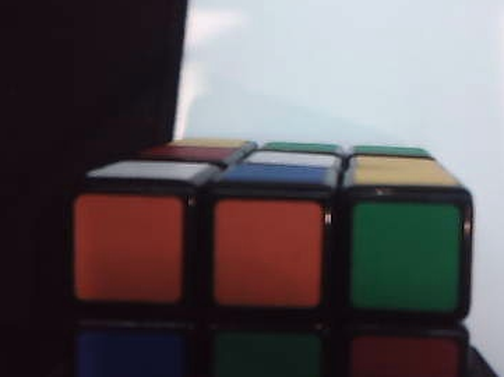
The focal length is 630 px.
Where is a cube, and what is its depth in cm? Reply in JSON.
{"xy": [406, 222], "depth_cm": 9.0}
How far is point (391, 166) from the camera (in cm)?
11.0
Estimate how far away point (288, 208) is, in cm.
8.9
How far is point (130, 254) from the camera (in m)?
0.089
